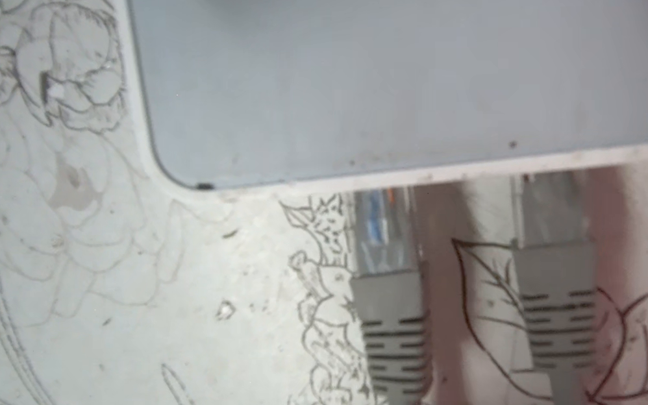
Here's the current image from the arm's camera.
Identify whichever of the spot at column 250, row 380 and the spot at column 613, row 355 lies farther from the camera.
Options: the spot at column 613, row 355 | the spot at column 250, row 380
the spot at column 250, row 380

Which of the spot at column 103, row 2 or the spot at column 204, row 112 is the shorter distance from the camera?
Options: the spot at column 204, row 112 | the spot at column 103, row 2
the spot at column 204, row 112

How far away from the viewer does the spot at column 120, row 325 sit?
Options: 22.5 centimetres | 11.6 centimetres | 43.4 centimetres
11.6 centimetres

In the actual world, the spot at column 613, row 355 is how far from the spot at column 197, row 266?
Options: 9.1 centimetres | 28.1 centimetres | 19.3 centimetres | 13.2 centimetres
9.1 centimetres

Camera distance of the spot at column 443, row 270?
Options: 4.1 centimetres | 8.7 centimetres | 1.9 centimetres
8.7 centimetres

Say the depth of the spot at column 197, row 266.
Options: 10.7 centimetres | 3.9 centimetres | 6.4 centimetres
10.7 centimetres

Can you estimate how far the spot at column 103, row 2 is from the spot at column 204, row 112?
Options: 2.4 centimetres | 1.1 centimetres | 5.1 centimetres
5.1 centimetres

